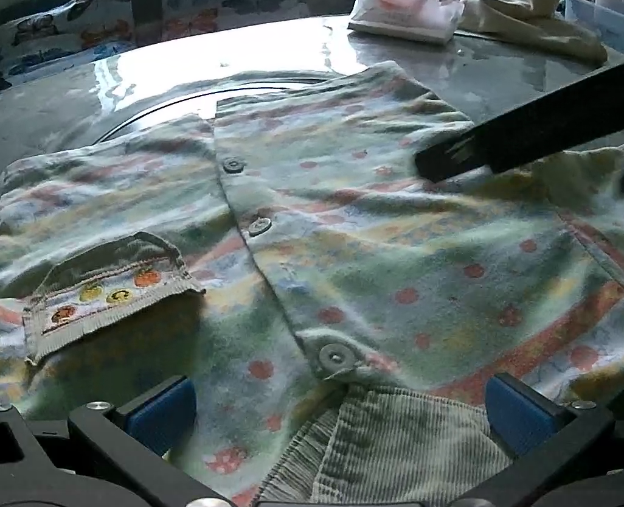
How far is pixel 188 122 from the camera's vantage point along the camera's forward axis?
0.328 meters

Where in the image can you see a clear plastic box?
(618, 19)

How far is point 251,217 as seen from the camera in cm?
23.1

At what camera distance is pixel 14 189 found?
0.272 metres

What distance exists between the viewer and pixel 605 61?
46.5cm

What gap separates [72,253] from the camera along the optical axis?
213 millimetres

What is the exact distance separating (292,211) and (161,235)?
0.069 meters

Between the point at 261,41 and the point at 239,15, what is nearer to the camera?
the point at 261,41

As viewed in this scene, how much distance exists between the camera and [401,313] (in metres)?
0.174

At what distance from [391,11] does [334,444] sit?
0.487m

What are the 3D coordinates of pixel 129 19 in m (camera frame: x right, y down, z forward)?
(-0.726, -0.916, 1.505)

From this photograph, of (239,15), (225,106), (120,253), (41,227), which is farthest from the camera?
(239,15)

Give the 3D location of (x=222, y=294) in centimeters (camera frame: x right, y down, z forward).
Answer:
(-3.7, 1.7, 18.7)

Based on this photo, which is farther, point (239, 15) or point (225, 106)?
point (239, 15)

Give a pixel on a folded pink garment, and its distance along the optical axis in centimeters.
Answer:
(399, 6), 46.4 centimeters

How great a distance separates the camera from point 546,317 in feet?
0.553

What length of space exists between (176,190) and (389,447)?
19.6cm

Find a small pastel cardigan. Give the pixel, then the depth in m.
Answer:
[399, 268], 0.192 m

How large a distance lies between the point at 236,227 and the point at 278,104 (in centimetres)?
15.4

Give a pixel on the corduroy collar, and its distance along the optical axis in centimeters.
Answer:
(399,444), 13.4 centimeters

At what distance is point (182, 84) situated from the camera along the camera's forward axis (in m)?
0.401
